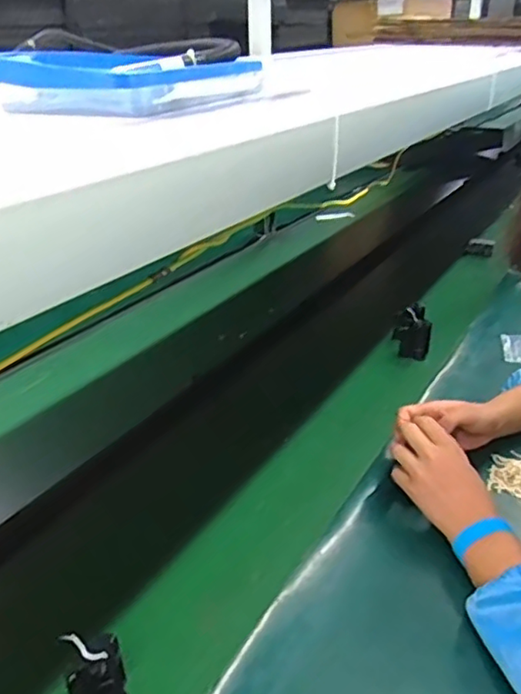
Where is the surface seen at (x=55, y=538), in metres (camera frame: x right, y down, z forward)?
(-0.248, 0.232, 0.725)

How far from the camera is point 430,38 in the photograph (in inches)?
87.31

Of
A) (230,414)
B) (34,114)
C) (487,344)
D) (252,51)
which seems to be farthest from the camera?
(252,51)

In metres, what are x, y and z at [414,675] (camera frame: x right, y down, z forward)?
(0.147, 0.314, 0.570)

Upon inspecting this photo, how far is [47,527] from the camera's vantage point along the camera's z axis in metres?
0.723

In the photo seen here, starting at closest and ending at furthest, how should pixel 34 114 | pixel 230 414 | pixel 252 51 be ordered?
pixel 34 114 → pixel 230 414 → pixel 252 51

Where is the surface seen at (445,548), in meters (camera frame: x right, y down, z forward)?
(0.207, 0.225, 0.671)

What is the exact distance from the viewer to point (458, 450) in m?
0.698

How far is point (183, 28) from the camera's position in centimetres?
169.8

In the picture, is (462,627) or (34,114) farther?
(462,627)

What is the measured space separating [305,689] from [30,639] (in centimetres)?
33.7

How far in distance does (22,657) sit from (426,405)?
577mm

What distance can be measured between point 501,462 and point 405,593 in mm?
269

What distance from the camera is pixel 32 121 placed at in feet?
1.734

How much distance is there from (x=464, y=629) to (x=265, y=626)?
0.197m

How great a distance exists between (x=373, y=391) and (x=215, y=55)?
1.912ft

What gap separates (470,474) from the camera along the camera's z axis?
27.31 inches

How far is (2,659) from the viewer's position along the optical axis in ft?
2.176

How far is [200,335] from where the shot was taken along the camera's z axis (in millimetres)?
1191

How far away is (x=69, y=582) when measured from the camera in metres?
0.721

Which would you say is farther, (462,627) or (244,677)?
(462,627)

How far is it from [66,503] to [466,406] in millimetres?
522

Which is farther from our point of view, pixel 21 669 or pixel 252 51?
pixel 252 51
